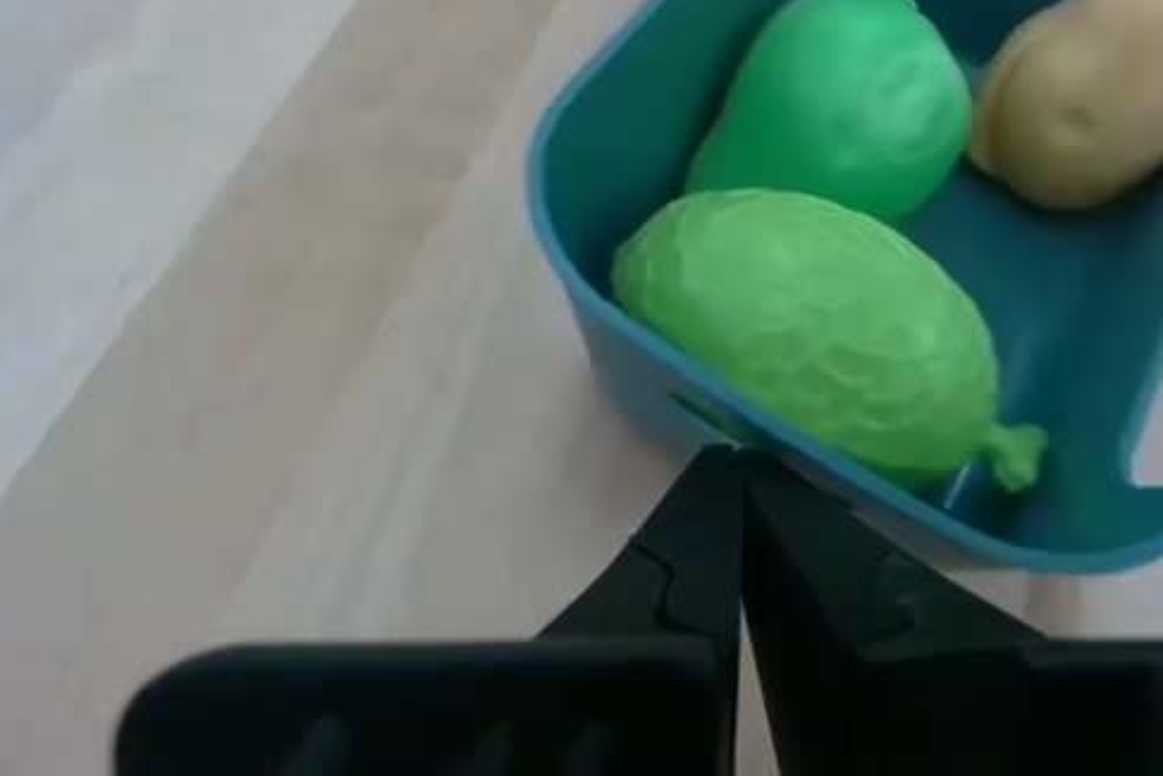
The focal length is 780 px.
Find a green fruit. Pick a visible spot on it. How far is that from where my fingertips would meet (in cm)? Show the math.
Where the fingertips would meet: at (744, 488), depth ≈ 11.0 cm
Green fruit: at (765, 275), depth ≈ 11.7 cm
Ahead = object depth - fingertip depth = 11.7 - 11.0 = 0.7 cm
Right of the fingertips ≈ 0.4 cm
Down from the fingertips ≈ -3.1 cm
Straight-line distance = sqrt(ahead^2 + right^2 + down^2) = sqrt(0.7^2 + 0.4^2 + (-3.1)^2) = 3.2 cm
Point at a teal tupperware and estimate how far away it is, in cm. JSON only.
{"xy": [1078, 282], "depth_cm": 17.1}
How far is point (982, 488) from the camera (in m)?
0.14
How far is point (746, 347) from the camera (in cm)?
11.5
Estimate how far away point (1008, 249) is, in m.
0.17
